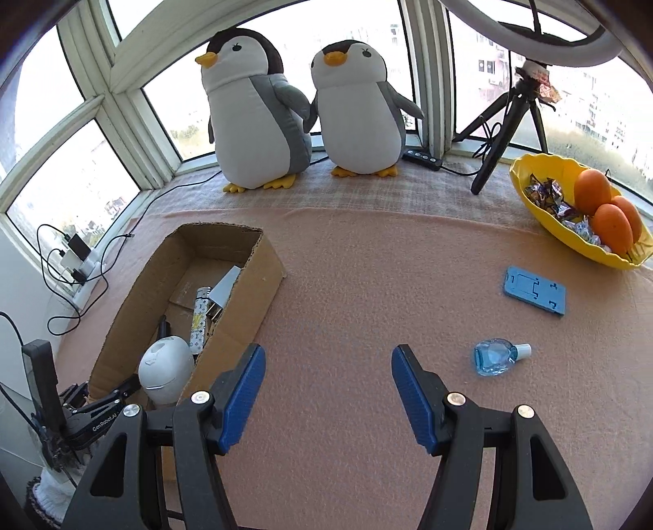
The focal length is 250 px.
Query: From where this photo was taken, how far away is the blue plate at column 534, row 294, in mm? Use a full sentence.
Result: The blue plate at column 534, row 294 has a depth from the camera of 191 mm.
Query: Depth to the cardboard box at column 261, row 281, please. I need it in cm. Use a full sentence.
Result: The cardboard box at column 261, row 281 lies at roughly 23.5 cm from the camera.
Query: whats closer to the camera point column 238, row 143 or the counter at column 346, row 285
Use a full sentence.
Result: Of point column 238, row 143 and the counter at column 346, row 285, the shallower in depth is the counter at column 346, row 285.
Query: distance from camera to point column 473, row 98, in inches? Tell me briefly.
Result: The depth of point column 473, row 98 is 10.9 in.
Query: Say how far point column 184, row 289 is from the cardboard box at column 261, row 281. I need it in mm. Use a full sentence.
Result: Taking depth into account, point column 184, row 289 and the cardboard box at column 261, row 281 are 144 mm apart.
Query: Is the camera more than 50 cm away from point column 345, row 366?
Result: no
